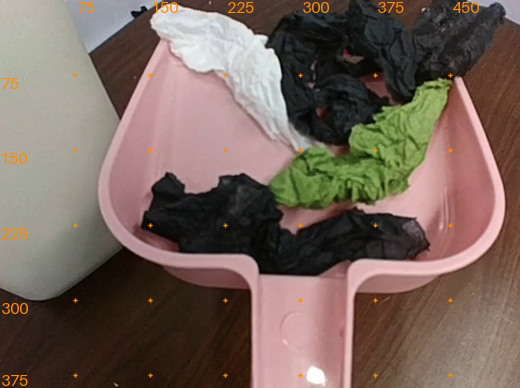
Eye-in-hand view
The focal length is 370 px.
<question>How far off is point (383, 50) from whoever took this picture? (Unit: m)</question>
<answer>Approximately 0.140 m</answer>
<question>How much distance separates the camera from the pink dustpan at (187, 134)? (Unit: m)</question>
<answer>Approximately 0.155 m</answer>
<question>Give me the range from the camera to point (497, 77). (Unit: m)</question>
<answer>Approximately 0.404 m</answer>
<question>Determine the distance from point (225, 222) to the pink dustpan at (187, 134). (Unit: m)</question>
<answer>Approximately 0.052 m</answer>
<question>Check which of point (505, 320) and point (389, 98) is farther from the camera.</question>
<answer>Point (505, 320)</answer>
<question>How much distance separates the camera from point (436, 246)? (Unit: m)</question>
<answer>Approximately 0.126 m</answer>
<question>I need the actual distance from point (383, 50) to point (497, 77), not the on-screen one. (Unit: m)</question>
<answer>Approximately 0.384 m</answer>
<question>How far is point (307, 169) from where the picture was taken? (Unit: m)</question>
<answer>Approximately 0.133 m</answer>
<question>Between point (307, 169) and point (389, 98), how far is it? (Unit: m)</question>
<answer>Approximately 0.049 m</answer>
